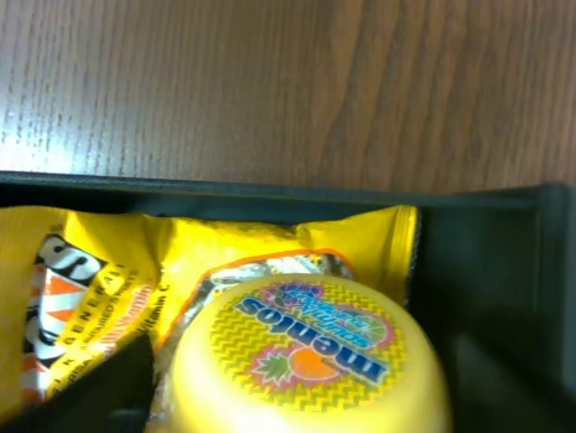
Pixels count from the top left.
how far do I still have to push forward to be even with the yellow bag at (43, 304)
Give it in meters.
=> 0.037 m
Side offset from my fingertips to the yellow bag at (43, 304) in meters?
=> left by 0.086 m
